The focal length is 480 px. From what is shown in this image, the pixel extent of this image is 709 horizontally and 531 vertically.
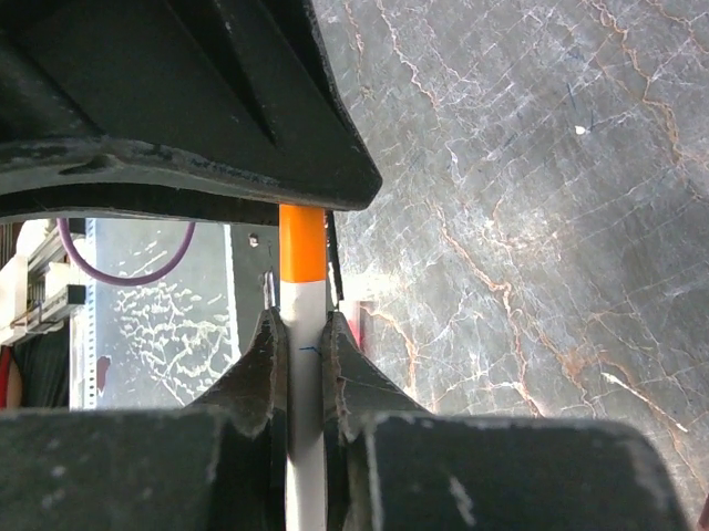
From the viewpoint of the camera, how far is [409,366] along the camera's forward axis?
11.02 inches

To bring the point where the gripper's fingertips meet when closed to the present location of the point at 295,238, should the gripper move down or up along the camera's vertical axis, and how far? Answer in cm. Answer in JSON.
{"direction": "up", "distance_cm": 2.4}

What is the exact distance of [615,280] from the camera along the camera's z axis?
21.2 cm

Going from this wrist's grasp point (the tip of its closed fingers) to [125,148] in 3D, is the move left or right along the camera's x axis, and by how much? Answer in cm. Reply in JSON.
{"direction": "left", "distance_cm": 2.2}

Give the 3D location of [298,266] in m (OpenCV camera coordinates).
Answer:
(-0.015, 0.000, 0.127)

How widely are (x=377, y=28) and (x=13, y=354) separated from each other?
0.975 metres

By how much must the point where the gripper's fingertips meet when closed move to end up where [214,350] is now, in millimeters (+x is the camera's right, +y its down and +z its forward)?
(-110, 58, 267)

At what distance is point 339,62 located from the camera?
1.113ft

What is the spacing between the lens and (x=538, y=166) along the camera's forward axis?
0.779 feet

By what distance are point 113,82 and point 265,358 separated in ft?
0.195

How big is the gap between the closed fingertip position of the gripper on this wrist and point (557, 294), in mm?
133

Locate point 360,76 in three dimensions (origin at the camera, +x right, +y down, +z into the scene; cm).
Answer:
(0.4, -12.7, 32.4)

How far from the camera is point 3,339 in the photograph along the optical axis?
86.2cm

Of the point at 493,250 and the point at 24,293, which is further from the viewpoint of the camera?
the point at 24,293

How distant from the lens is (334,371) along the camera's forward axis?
9.5 cm

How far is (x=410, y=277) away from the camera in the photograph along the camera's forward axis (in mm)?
284

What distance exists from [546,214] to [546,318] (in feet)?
0.160

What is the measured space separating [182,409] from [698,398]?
0.703 ft

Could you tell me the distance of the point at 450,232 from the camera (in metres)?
0.268

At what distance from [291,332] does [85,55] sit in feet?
0.244

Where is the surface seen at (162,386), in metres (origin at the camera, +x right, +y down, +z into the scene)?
(-0.199, 0.126, 0.479)

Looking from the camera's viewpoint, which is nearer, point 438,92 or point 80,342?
point 438,92

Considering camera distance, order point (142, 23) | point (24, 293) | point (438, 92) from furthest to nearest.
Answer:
1. point (24, 293)
2. point (438, 92)
3. point (142, 23)

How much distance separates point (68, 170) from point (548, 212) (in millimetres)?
212

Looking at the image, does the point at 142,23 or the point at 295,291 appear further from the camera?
the point at 295,291

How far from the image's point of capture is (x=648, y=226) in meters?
0.205

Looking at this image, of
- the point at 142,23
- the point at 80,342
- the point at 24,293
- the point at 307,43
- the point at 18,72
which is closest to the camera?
the point at 18,72
